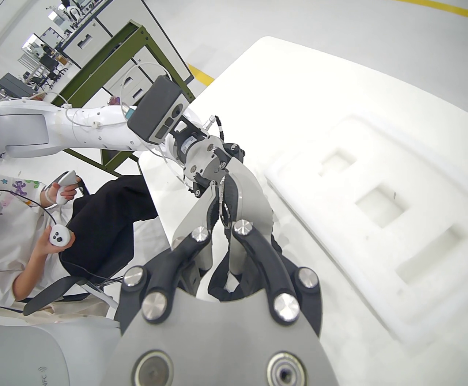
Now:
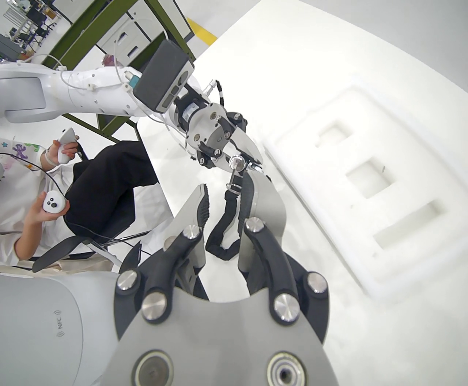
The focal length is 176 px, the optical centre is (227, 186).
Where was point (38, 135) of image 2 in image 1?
[42, 172]
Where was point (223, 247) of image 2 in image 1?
[227, 289]
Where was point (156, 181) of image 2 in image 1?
[156, 215]
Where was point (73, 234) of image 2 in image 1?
[67, 274]
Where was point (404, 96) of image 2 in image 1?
[403, 120]
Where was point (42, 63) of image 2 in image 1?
[51, 102]
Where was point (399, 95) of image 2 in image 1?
[397, 119]
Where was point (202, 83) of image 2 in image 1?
[202, 118]
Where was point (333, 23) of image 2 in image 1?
[323, 59]
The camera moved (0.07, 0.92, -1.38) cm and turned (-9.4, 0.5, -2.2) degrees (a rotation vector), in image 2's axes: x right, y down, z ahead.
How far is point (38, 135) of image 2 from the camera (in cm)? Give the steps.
Same point in image 1: (42, 172)
Lens distortion: too large to triangulate
Depth by eye ≈ 263.6 cm
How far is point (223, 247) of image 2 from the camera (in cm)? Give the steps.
Same point in image 1: (227, 289)
Lens distortion: small
With the camera's turn undone = (227, 289) rotated by (9.4, -0.5, 2.2) degrees = (222, 253)
Disparity in y = 253 - 247 = 6 px, too small to triangulate
Depth by eye ≈ 36.8 cm
